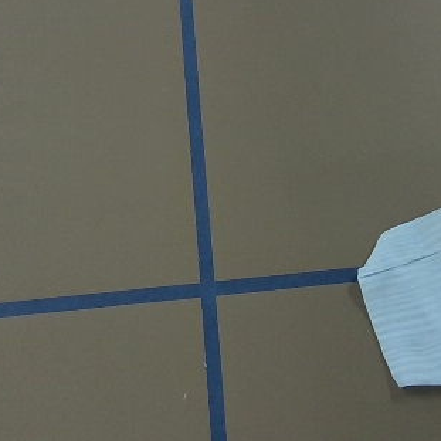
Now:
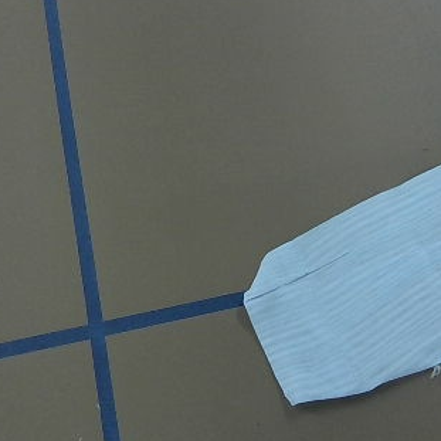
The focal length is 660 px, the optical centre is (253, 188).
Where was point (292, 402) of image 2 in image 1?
[400, 384]
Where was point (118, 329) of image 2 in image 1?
[229, 291]
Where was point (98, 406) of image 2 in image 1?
[205, 364]
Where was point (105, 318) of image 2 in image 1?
[217, 278]
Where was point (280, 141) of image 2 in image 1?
[405, 118]
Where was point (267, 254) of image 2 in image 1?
[384, 232]
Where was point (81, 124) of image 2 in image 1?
[206, 82]
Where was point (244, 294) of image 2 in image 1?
[358, 270]
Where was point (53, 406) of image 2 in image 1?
[161, 358]
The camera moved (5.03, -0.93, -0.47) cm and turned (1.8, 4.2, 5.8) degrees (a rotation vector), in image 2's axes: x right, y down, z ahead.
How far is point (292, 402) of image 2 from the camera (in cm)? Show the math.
Same point in image 1: (400, 384)
Lens distortion: small
With the camera's turn undone = (400, 384) rotated by (-1.8, -4.2, -5.8) degrees = (371, 390)
Shift in x = 371 - 292 = 79 px
Pixels from centre = 371 - 253 = 118 px
Depth = (focal length × move right - pixels from centre × move ahead) / shift = (660 × 5.03 - 118 × (-0.47)) / 79 = (3319.8 - (-55.46)) / 79 = 3375.26 / 79 = 42.7 cm
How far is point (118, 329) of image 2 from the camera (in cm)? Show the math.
Same point in image 1: (229, 291)
Lens distortion: small
With the camera's turn undone = (229, 291) rotated by (-1.8, -4.2, -5.8) degrees = (192, 317)
Shift in x = 192 - 118 = 74 px
Pixels from centre = 192 - 253 = -61 px
Depth = (focal length × move right - pixels from centre × move ahead) / shift = (660 × 5.03 - (-61) × (-0.47)) / 74 = (3319.8 - 28.67) / 74 = 3291.13 / 74 = 44.5 cm
